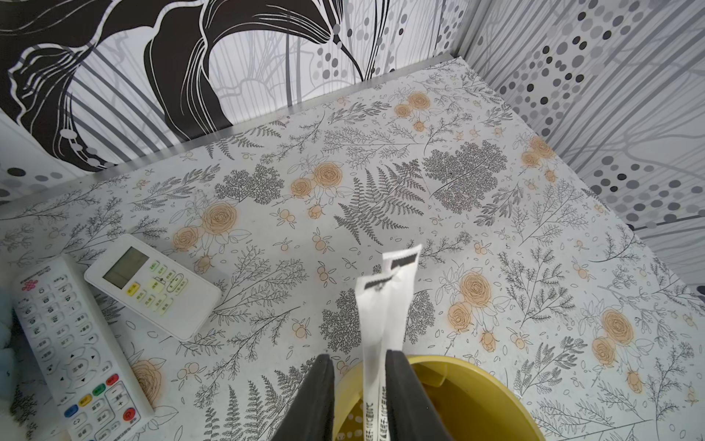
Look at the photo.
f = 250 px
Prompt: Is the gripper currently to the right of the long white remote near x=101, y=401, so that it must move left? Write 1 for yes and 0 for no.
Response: 1

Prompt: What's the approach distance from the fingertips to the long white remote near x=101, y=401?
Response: 2.4 in more.

